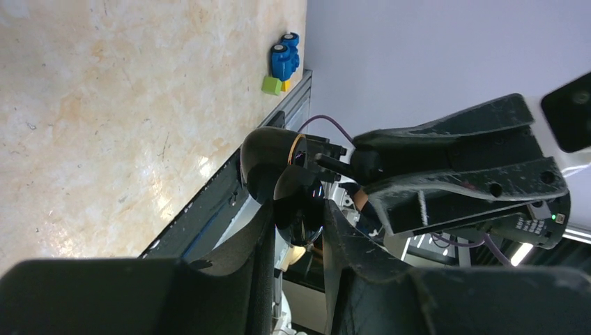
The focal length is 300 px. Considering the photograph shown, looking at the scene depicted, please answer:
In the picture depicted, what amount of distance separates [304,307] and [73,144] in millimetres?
4297

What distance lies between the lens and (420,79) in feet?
2.331

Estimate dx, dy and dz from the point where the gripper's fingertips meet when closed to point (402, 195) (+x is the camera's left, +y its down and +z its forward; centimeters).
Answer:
(-5.4, -0.4, 1.0)

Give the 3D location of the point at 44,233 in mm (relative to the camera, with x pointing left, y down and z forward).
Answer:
(188, 48, 219)

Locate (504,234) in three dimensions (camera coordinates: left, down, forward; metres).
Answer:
(-0.170, 0.056, 0.247)

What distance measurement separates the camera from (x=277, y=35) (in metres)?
0.533

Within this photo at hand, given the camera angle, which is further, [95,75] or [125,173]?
[125,173]

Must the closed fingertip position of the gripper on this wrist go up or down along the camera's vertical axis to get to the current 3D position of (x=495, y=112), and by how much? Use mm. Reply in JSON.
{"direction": "up", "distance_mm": 53}

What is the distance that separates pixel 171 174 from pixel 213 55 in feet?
0.500

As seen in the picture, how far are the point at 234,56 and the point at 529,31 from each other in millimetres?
583

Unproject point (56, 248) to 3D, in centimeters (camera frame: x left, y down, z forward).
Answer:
(18.9, 6.2, 23.1)

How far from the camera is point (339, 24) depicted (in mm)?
696

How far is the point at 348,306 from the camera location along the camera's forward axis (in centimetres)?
6.9

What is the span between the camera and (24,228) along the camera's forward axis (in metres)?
0.204

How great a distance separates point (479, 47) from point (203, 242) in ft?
2.185

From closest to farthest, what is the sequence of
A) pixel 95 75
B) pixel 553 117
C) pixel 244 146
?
pixel 244 146 → pixel 553 117 → pixel 95 75

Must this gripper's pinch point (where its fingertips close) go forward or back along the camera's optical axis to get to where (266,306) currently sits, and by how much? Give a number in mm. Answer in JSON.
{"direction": "back", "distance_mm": 54}

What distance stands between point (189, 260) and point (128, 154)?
0.667 ft

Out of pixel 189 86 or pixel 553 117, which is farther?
pixel 189 86

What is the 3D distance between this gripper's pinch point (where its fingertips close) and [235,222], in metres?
0.423

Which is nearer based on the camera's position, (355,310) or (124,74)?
(355,310)

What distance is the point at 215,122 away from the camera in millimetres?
409

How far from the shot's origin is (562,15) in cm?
56.0

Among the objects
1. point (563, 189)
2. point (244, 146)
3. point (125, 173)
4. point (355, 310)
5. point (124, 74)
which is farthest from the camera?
point (125, 173)

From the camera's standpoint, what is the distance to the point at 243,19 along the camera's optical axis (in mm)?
413

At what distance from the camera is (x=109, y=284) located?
0.032 meters

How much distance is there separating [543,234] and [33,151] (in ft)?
1.238
